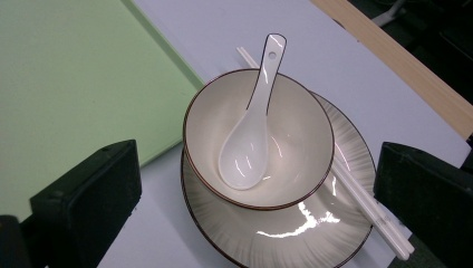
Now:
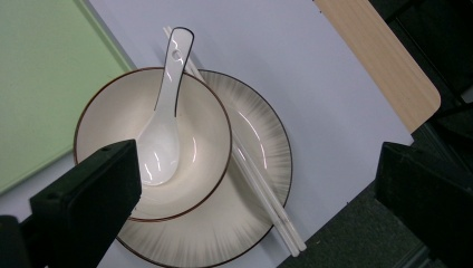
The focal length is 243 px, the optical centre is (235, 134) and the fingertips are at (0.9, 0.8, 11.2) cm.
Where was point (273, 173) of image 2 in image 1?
[356, 177]
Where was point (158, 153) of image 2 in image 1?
[249, 154]
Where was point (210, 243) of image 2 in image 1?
[305, 254]
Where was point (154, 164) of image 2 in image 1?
[243, 166]
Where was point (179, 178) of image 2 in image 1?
[266, 181]
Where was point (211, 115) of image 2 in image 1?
[304, 114]
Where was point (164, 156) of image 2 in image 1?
[254, 158]
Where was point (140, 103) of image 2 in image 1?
[224, 107]
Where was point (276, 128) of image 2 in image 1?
[351, 133]
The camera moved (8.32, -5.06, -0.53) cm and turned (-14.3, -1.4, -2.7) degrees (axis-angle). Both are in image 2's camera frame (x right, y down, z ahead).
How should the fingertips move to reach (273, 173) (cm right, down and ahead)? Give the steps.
Match in image 1: (356, 177)
Lens distortion: small
Corrected for the turn = (356, 177) rotated by (14.3, 1.4, 2.7) degrees = (361, 122)
Disparity in x = 361 - 273 = 88 px
Pixels from centre = 361 - 235 = 126 px
Depth = (focal length * move right - pixels from centre * move ahead) / disparity = (243 * 8.32 - 126 * (-0.53)) / 88 = (2021.76 - (-66.78)) / 88 = 2088.54 / 88 = 23.7 cm
Right of the camera = (x - centre x) * depth / focal length = (273 - 235) * 23.7 / 243 = 3.7 cm
Down from the camera = (y - centre y) * depth / focal length = (173 - 134) * 23.7 / 243 = 3.8 cm
From the fingertips = (right, down, depth) - fingertips = (3.7, 3.8, 23.7) - (0.9, 0.8, 11.2) = (2.8, 3.0, 12.5) cm
Between the fingers? no
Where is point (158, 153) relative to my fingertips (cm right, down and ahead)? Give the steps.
Match in image 1: (249, 154)
Lens distortion: small
Corrected for the turn = (249, 154) rotated by (14.3, 1.4, 2.7) degrees = (256, 94)
Disparity in x = 256 - 158 = 98 px
Pixels from centre = 256 - 235 = 21 px
Depth = (focal length * move right - pixels from centre * move ahead) / disparity = (243 * 8.32 - 21 * (-0.53)) / 98 = (2021.76 - (-11.13)) / 98 = 2032.89 / 98 = 20.7 cm
Right of the camera = (x - centre x) * depth / focal length = (158 - 235) * 20.7 / 243 = -6.6 cm
Down from the camera = (y - centre y) * depth / focal length = (153 - 134) * 20.7 / 243 = 1.6 cm
From the fingertips = (right, down, depth) - fingertips = (-6.6, 1.6, 20.7) - (0.9, 0.8, 11.2) = (-7.5, 0.8, 9.5) cm
Between the fingers? no
